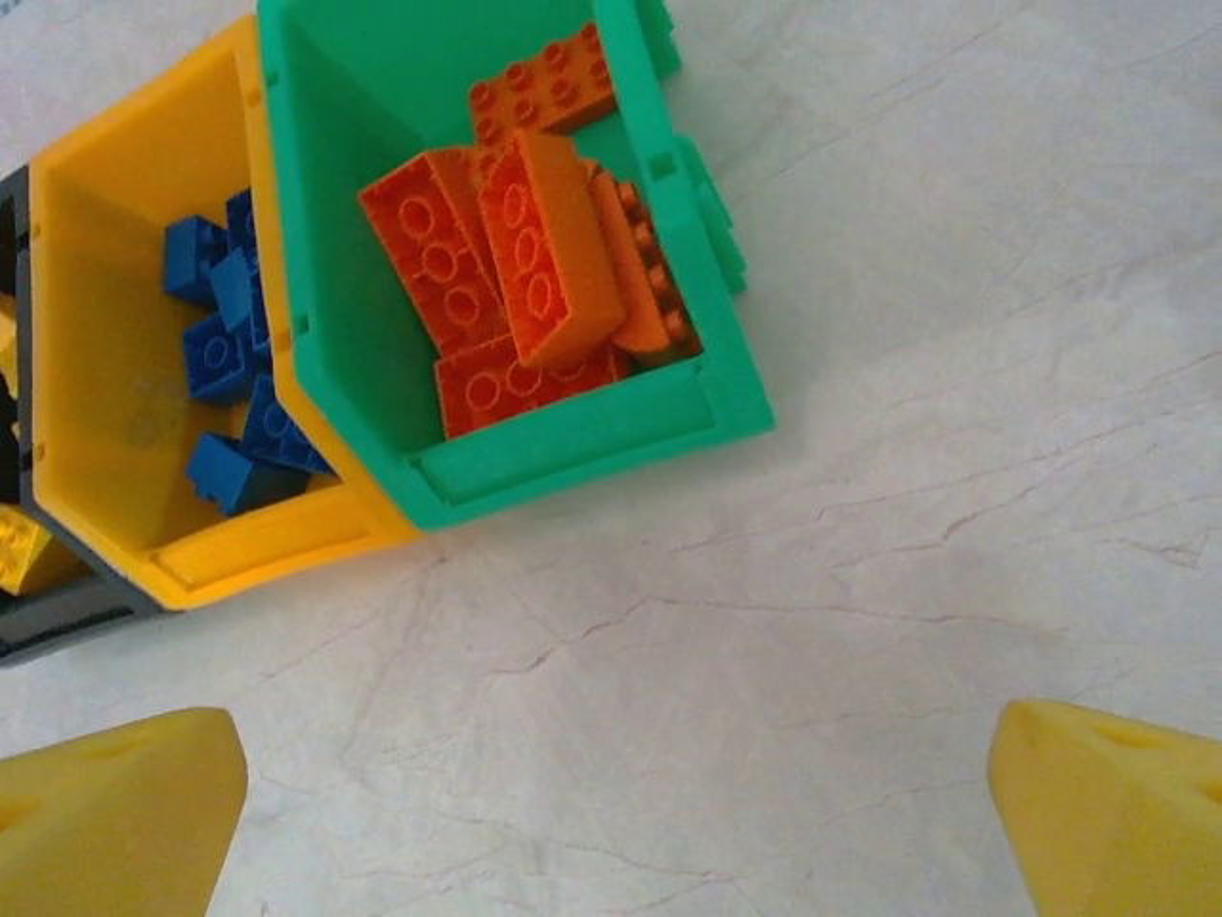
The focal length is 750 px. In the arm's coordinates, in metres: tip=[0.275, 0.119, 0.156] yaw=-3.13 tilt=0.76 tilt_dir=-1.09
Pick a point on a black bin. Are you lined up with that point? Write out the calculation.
Black bin: at (67, 616)
Where the gripper would land if lowered straight down: (803, 666)
Offset right in the picture ≈ -0.290 m
Offset up in the picture ≈ 0.016 m
Picture right, in the arm's axes = (cos(yaw), sin(yaw)) = (cos(-3.13), sin(-3.13)) = (-1.000, -0.012)
Picture up, in the arm's axes = (-sin(yaw), cos(yaw)) = (0.012, -1.000)
Move = offset right × picture right + offset up × picture up = -0.290 × (-1.000, -0.012) + 0.016 × (0.012, -1.000) = (0.290, -0.013) m
New position = tip + move = (0.275, 0.119) + (0.290, -0.013) = (0.565, 0.106) m
Length of the move = √(0.290² + (-0.013)²) = 0.290 m
Lined up (within 0.02 m)? 0.290 ≥ 0.02, so no
